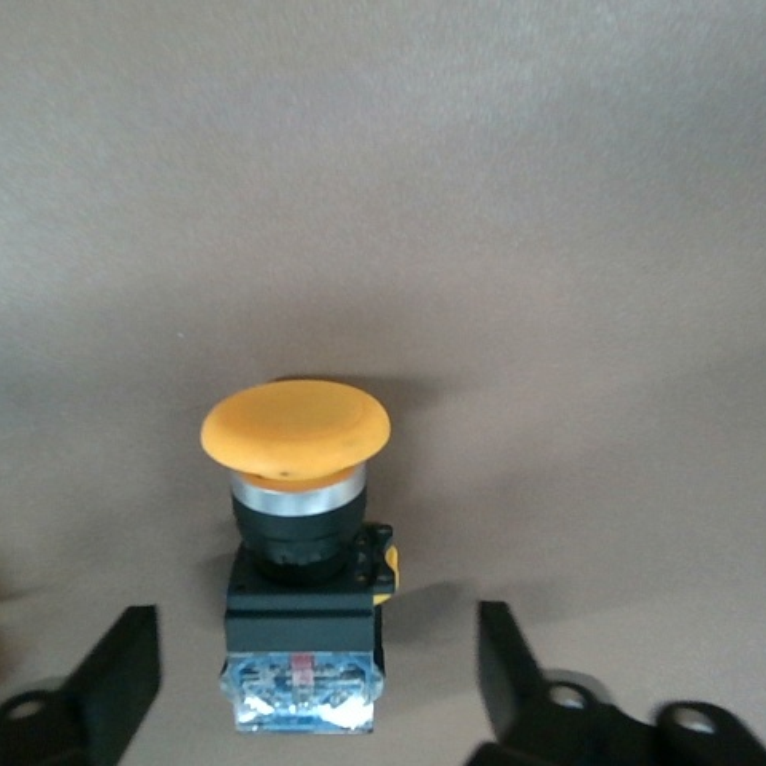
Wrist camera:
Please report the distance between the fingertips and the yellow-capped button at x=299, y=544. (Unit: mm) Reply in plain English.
The separation between the fingertips and the yellow-capped button at x=299, y=544 measures 49 millimeters.
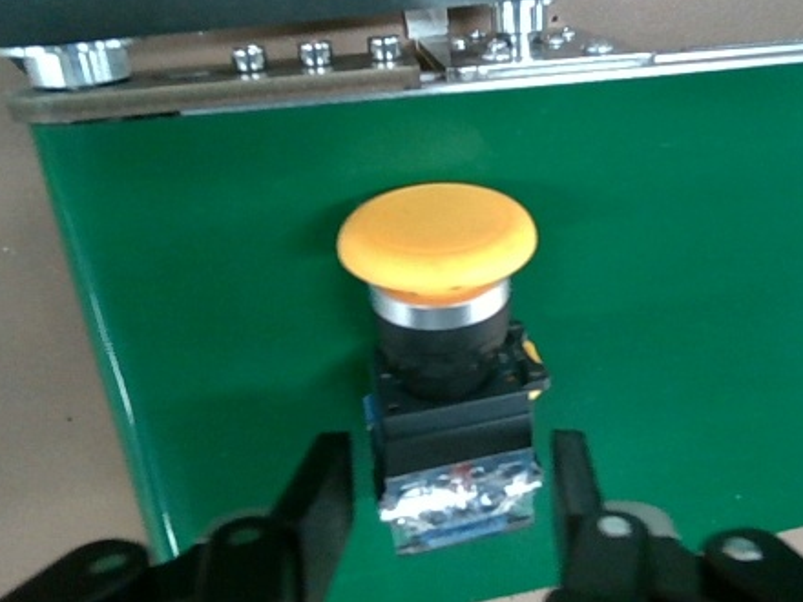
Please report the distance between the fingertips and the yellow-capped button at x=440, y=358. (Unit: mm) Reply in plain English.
The separation between the fingertips and the yellow-capped button at x=440, y=358 measures 37 millimeters.
